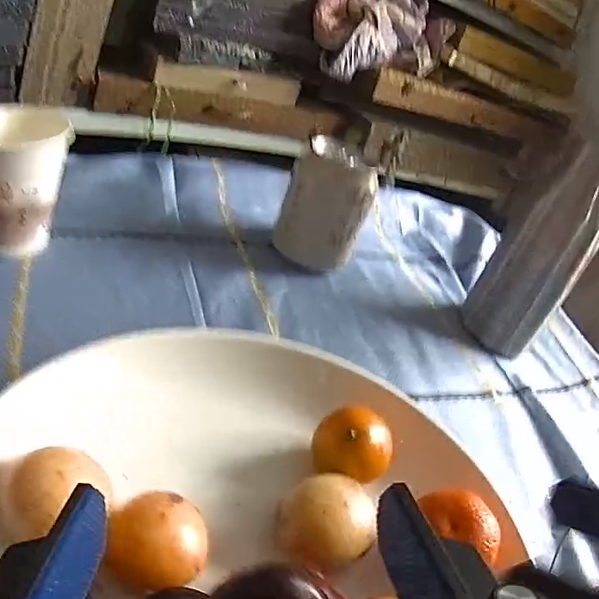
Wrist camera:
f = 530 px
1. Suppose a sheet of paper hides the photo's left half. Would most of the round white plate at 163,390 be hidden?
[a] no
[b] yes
[b] yes
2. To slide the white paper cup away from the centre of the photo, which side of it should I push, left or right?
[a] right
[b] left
[a] right
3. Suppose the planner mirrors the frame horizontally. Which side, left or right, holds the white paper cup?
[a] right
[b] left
[a] right
